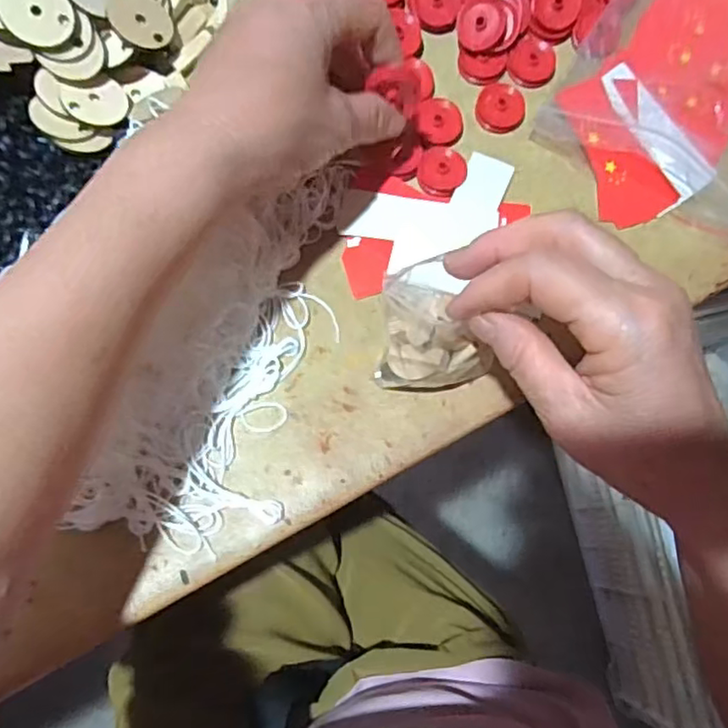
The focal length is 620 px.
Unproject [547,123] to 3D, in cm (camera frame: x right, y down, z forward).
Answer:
(11.1, -14.2, 39.4)

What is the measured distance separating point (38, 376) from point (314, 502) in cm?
15.8

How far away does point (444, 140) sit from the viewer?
392 mm

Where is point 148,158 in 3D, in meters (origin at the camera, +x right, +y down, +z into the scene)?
(-0.081, -0.076, 0.249)

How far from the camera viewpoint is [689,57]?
16.05 inches

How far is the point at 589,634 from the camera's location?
103.4cm

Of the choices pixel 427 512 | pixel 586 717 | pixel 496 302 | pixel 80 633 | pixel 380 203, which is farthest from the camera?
pixel 427 512

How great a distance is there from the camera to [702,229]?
0.373 metres

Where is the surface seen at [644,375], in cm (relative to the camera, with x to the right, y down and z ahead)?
(9.9, 0.5, 21.7)

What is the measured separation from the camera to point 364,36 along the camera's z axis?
314mm

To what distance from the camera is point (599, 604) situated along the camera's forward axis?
1.033m

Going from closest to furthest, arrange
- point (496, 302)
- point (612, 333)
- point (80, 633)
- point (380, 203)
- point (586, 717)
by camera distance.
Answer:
1. point (612, 333)
2. point (496, 302)
3. point (80, 633)
4. point (380, 203)
5. point (586, 717)

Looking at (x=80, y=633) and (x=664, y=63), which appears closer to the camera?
(x=80, y=633)

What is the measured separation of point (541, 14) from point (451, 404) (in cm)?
24.7

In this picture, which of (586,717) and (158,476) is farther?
(586,717)

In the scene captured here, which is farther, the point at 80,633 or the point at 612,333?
the point at 80,633

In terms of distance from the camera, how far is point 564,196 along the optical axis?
0.384m

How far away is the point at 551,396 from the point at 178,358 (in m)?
0.186

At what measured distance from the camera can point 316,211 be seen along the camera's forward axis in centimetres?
37.0

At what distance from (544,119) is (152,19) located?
232 millimetres

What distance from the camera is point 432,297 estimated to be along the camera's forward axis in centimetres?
29.6

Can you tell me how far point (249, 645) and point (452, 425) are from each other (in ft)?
0.740

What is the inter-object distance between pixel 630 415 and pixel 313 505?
0.172 meters
